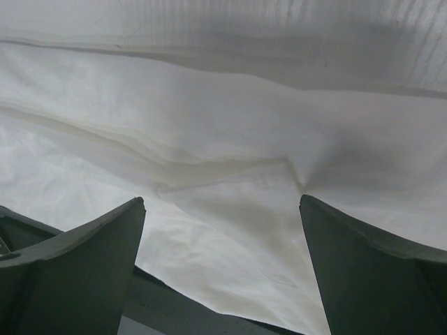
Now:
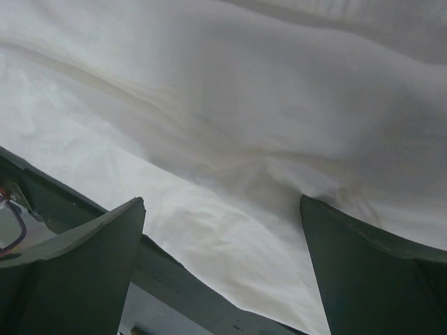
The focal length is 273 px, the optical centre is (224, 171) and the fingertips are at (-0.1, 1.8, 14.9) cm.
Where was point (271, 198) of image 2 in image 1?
[229, 207]
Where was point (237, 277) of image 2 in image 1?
[213, 284]
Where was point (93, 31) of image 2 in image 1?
[62, 90]
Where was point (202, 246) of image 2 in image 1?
[178, 261]
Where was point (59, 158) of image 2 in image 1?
[38, 200]
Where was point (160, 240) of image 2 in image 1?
[140, 262]
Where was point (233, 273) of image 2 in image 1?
[208, 281]
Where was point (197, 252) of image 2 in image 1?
[174, 267]
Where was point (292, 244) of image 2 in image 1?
[251, 246]
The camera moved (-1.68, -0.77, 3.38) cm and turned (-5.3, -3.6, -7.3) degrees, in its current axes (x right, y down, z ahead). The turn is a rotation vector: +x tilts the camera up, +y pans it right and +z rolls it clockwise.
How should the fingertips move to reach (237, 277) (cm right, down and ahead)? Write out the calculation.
Same point in image 1: (213, 284)
Lens distortion: small
Corrected for the turn = (213, 284) rotated by (5.3, 3.6, 7.3) degrees = (218, 254)
Disparity in y = 254 - 277 = -23 px
Pixels from centre = 254 - 171 = 83 px
Depth = (focal length × move down - pixels from centre × move ahead) / disparity = (273 × (-0.77) - 83 × 3.38) / (-23) = (-210.21 - 280.54) / (-23) = -490.75 / (-23) = 21.3 cm
Right of the camera = (x - centre x) × depth / focal length = (237 - 224) × 21.3 / 273 = 1.0 cm
Down from the camera = (y - centre y) × depth / focal length = (277 - 171) × 21.3 / 273 = 8.3 cm
From the fingertips = (right, down, depth) - fingertips = (1.0, 8.3, 21.3) - (-0.1, 1.8, 14.9) = (1.1, 6.5, 6.4) cm
Between the fingers? no
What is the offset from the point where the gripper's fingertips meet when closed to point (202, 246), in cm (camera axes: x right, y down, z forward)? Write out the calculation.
Same point in image 1: (178, 261)
Lens distortion: small
Corrected for the turn = (178, 261) rotated by (5.3, 3.6, 7.3) degrees = (187, 228)
Disparity in y = 228 - 246 = -18 px
Pixels from centre = 228 - 171 = 57 px
Depth = (focal length × move down - pixels from centre × move ahead) / disparity = (273 × (-0.77) - 57 × 3.38) / (-18) = (-210.21 - 192.66) / (-18) = -402.87 / (-18) = 22.4 cm
Right of the camera = (x - centre x) × depth / focal length = (202 - 224) × 22.4 / 273 = -1.8 cm
Down from the camera = (y - centre y) × depth / focal length = (246 - 171) × 22.4 / 273 = 6.2 cm
From the fingertips = (right, down, depth) - fingertips = (-1.8, 6.2, 22.4) - (-0.1, 1.8, 14.9) = (-1.7, 4.4, 7.5) cm
Between the fingers? no
